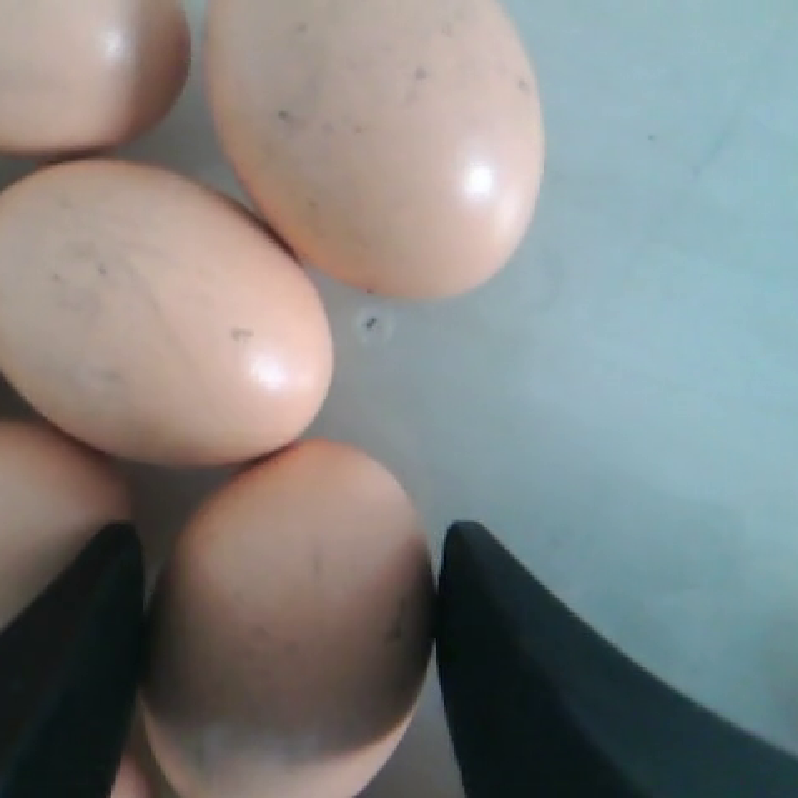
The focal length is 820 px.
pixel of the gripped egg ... (293,630)
